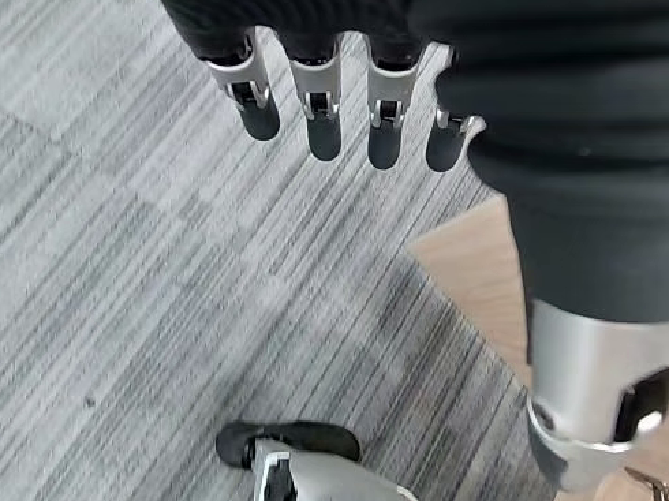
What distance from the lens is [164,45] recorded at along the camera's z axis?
61.3 cm

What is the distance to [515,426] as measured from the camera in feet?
2.01

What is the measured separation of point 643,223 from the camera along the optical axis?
0.149 ft

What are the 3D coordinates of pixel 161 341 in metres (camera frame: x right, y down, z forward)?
(-0.221, 0.118, 0.554)

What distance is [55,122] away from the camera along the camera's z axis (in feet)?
1.89

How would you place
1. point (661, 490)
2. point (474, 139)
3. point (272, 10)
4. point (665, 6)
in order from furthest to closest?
point (661, 490) > point (272, 10) > point (474, 139) > point (665, 6)

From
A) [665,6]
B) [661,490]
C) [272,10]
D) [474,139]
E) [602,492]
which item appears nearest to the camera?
[665,6]

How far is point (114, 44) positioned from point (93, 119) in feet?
0.36

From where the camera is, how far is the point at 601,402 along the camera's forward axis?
6.1 centimetres

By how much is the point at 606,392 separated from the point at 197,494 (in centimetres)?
59.0

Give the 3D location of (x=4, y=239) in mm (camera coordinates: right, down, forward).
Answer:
(-404, -13, 545)

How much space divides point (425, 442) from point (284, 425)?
0.656 feet

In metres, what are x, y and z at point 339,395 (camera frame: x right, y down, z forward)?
(0.007, 0.199, 0.578)

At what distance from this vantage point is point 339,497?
29.2 cm

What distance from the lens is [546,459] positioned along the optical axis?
76 millimetres

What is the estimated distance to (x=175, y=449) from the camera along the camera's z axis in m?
0.54

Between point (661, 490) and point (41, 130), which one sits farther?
point (41, 130)

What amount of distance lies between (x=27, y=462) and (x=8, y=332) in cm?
15.5

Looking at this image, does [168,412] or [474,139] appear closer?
[474,139]

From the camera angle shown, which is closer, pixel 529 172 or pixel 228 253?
pixel 529 172

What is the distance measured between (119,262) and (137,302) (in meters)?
0.06

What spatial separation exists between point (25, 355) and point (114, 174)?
247mm

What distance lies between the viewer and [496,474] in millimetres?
597
